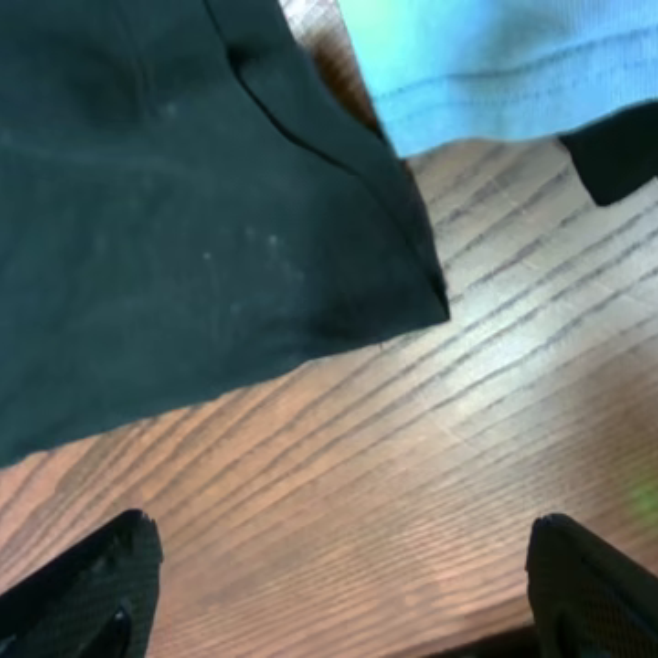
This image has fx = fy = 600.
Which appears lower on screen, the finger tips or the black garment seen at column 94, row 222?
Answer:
the finger tips
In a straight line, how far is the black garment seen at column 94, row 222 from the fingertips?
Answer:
approx. 128 millimetres
